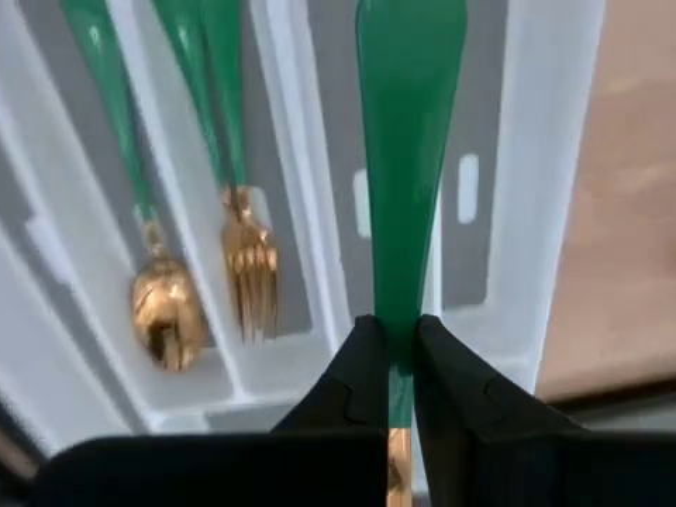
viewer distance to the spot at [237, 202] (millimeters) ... 245
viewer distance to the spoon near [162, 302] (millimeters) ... 256
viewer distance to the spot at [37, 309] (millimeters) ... 245
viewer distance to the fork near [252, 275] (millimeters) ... 263
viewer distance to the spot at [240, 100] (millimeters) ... 216
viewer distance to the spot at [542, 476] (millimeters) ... 41
